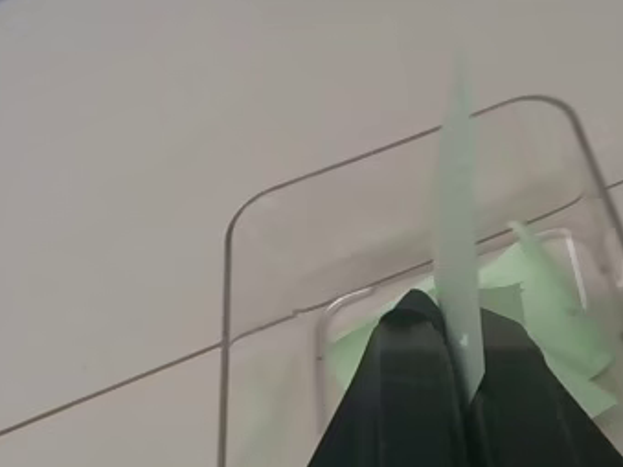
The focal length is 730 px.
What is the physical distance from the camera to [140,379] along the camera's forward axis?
277 millimetres

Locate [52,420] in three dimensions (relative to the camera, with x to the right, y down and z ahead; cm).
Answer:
(-9.9, 7.2, 28.6)

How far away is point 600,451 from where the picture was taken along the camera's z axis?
64 millimetres

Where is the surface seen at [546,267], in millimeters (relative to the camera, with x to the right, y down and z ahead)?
(71, 10, 214)

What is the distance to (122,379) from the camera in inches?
11.10

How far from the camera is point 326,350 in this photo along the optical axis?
0.24m

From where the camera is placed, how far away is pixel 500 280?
20.8 cm

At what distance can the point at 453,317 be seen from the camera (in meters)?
0.08

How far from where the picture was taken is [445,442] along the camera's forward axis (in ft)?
0.21

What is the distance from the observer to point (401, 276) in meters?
0.24

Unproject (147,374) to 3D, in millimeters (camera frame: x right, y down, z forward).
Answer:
(-61, 53, 279)

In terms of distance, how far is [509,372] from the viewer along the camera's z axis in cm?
7.3
